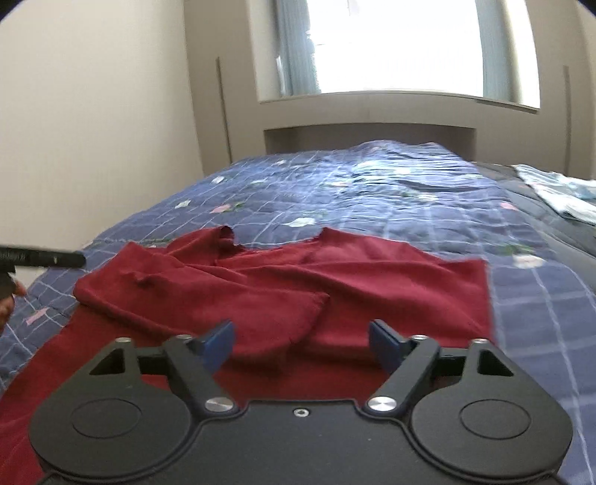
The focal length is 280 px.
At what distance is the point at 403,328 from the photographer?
7.75 inches

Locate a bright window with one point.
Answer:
(402, 45)

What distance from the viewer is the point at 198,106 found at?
1.72 m

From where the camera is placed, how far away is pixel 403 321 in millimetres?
202

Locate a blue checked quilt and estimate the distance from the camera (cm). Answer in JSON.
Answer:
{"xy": [391, 187], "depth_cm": 57.2}

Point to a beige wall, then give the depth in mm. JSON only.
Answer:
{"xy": [93, 131], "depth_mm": 1039}

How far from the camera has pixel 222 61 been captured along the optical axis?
1.51 metres

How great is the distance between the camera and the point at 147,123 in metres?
1.38

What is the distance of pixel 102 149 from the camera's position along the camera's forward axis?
112.3 cm

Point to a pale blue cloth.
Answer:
(559, 194)

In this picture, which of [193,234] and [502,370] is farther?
[193,234]

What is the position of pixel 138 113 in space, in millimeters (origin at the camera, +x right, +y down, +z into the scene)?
(-976, -844, 1295)

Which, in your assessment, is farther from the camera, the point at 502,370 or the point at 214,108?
the point at 214,108

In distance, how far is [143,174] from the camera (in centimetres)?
143.7

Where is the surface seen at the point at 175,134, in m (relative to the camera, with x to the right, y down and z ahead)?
(-0.862, -0.826, 1.634)

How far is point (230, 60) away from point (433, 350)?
202.2cm

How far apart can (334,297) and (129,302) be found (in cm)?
22.0

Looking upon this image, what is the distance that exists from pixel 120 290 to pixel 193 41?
6.776 feet

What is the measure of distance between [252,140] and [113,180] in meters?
0.95

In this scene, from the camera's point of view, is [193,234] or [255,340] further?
[193,234]

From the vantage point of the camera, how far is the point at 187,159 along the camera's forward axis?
179.0 centimetres

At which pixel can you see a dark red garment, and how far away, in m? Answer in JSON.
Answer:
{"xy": [298, 284], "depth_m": 0.272}
